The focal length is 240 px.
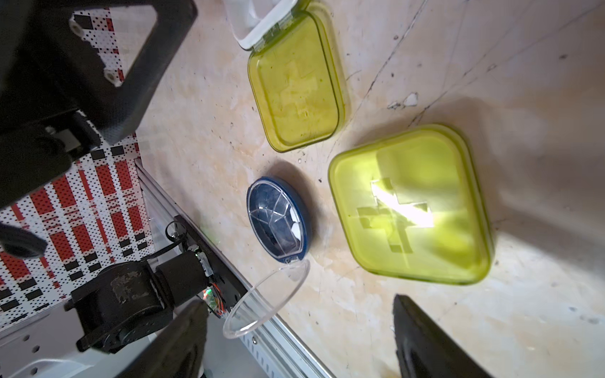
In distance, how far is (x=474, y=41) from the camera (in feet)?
0.324

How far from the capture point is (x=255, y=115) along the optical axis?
20.6 cm

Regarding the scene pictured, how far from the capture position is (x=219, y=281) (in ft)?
1.154

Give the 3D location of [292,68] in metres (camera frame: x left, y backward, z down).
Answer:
(0.007, -0.159, -0.076)

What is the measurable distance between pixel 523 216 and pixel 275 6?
0.526ft

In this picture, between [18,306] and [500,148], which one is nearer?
[500,148]

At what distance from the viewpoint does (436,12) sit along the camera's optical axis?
10.4 centimetres

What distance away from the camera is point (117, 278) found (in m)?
0.295

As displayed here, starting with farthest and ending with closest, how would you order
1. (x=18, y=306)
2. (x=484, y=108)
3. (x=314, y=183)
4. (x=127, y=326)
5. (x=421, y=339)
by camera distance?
(x=18, y=306)
(x=127, y=326)
(x=314, y=183)
(x=484, y=108)
(x=421, y=339)

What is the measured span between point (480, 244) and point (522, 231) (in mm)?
21

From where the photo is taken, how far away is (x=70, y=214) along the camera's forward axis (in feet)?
1.582

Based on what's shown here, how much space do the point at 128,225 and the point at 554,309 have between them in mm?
713

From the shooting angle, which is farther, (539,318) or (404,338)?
(539,318)

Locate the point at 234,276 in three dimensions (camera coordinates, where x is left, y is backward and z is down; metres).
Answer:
(0.094, -0.335, 0.112)

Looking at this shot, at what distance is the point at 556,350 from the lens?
0.372 ft

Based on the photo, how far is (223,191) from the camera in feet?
0.933

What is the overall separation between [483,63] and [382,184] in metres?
0.062

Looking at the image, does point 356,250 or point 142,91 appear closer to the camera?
point 142,91

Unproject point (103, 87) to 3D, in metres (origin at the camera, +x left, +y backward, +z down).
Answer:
(0.093, -0.108, -0.044)

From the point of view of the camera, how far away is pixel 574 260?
3.94 inches

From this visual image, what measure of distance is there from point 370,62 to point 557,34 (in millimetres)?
70

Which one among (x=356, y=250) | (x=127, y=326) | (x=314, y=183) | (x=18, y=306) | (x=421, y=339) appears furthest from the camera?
(x=18, y=306)

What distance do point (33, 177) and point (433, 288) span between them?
19.4 centimetres
